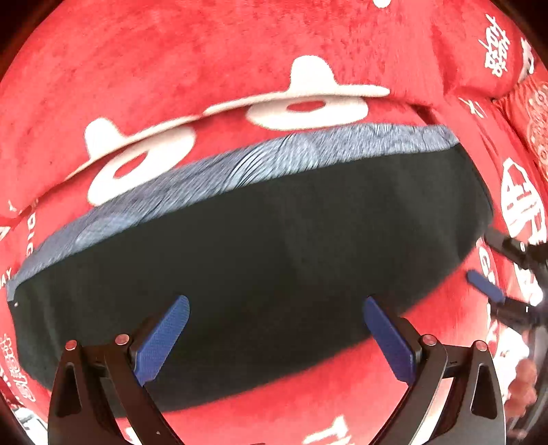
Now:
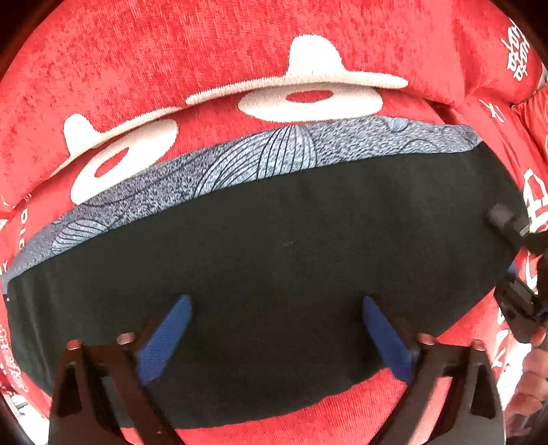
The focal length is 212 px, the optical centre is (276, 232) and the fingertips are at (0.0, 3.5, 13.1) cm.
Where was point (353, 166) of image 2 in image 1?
[349, 166]
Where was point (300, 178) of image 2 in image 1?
[308, 177]
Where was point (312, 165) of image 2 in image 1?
[315, 165]
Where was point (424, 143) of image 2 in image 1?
[406, 145]
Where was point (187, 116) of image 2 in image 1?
[202, 125]
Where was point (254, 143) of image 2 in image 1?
[268, 148]
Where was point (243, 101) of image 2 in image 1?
[250, 111]
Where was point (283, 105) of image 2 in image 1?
[284, 114]
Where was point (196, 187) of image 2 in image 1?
[220, 184]
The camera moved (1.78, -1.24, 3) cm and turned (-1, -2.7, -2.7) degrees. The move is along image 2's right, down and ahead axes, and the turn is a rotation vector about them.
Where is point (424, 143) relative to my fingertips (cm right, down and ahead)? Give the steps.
Match in image 1: (406, 145)
Lens distortion: too large to triangulate
Depth ≈ 15.6 cm
Right of the camera ≈ 14.6 cm
Down from the camera ≈ -8.7 cm
From the fingertips = (right, down, depth) − fingertips = (14.6, -8.7, 15.6) − (0.0, 3.5, 13.1) = (14.6, -12.2, 2.5) cm
Would closing now pinch that exact spot? no
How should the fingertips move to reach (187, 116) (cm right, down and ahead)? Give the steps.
Match in image 1: (202, 125)
Lens distortion: too large to triangulate
Depth ≈ 15.3 cm
Right of the camera ≈ -7.8 cm
Down from the camera ≈ -10.2 cm
From the fingertips = (right, down, depth) − fingertips = (-7.8, -10.2, 15.3) − (0.0, 3.5, 13.1) = (-7.8, -13.7, 2.2) cm
Would closing now pinch that exact spot? no
